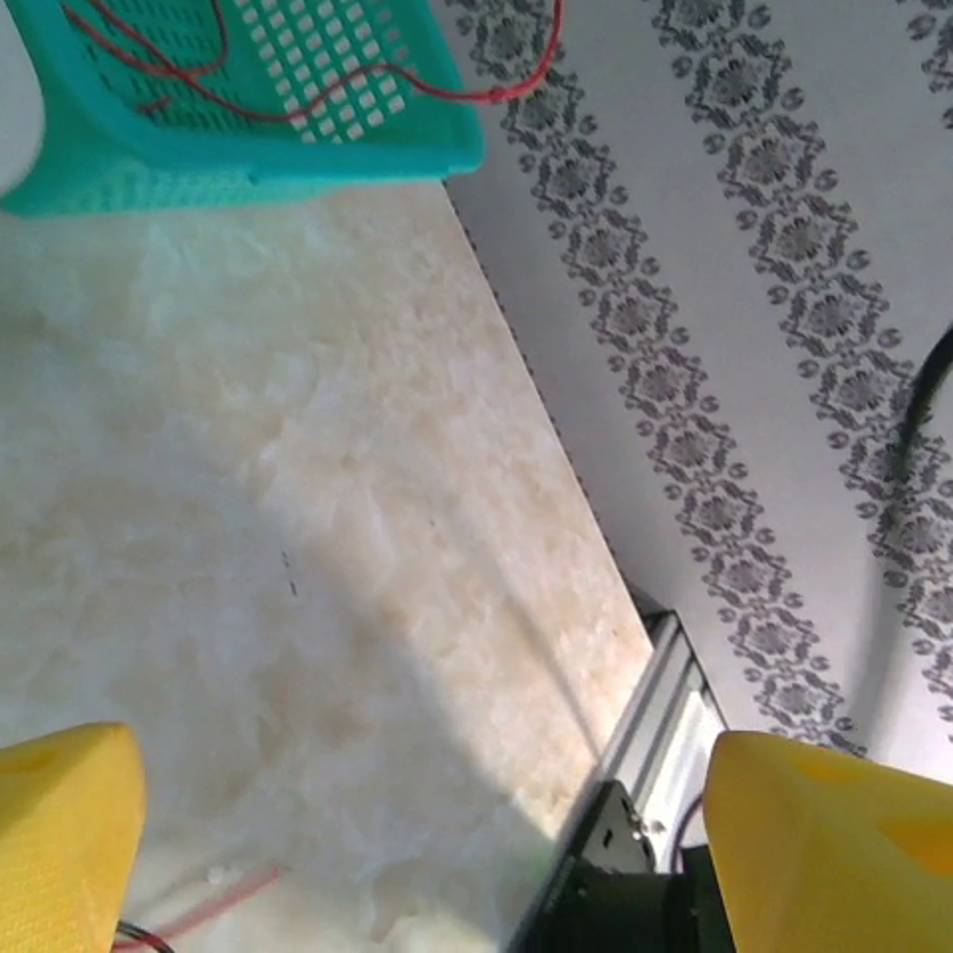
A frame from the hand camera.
Horizontally, the teal basket seen at (116, 157) falls on this side of the gripper in the photo: left
Gripper direction (vertical, image) to get away from the teal basket seen at (116, 157): down.
